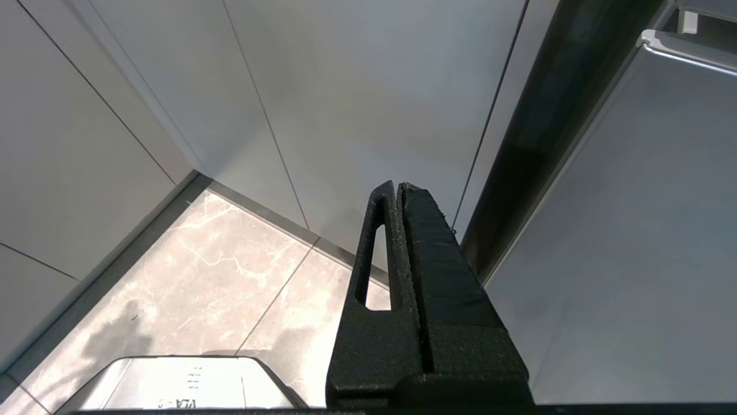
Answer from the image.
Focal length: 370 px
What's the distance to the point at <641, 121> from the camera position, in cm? 17.4 centimetres
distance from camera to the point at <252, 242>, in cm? 97.2 centimetres
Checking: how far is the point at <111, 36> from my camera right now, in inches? 23.7 inches
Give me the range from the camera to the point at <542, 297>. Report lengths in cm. 34.1 centimetres
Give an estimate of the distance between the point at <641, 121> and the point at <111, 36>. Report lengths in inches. 29.2 inches
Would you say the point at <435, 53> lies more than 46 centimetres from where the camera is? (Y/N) N
